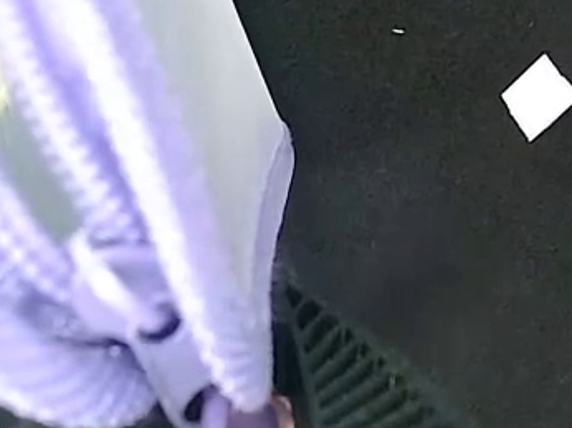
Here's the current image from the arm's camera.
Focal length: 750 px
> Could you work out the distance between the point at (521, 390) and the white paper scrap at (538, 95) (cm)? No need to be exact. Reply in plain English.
The distance of the point at (521, 390) from the white paper scrap at (538, 95) is about 11cm.
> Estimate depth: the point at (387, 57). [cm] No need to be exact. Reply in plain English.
The camera depth at the point at (387, 57) is 27cm.
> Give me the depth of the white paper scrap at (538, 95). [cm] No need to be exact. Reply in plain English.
The white paper scrap at (538, 95) has a depth from the camera of 28cm.
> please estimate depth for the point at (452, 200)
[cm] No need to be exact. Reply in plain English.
The distance between the lens and the point at (452, 200) is 28cm.
